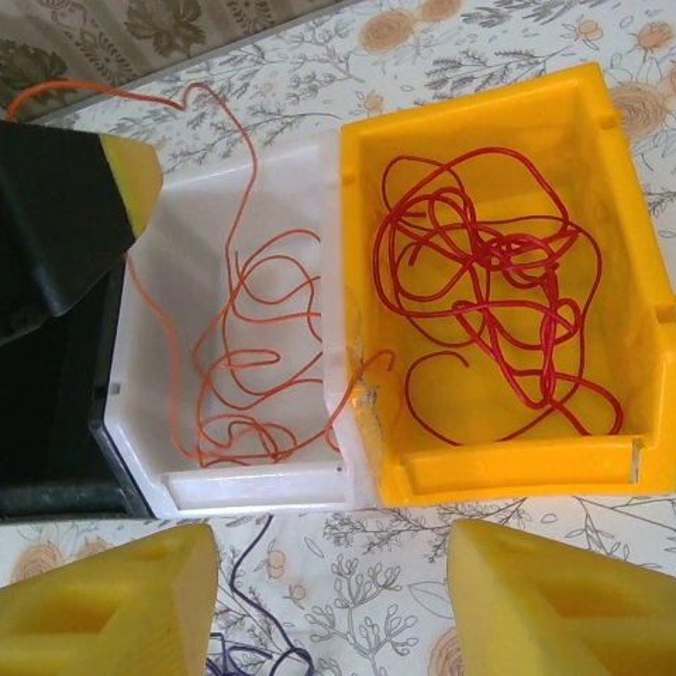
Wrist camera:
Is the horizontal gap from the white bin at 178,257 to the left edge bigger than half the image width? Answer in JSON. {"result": "no"}
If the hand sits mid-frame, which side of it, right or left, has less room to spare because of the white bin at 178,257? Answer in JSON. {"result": "left"}
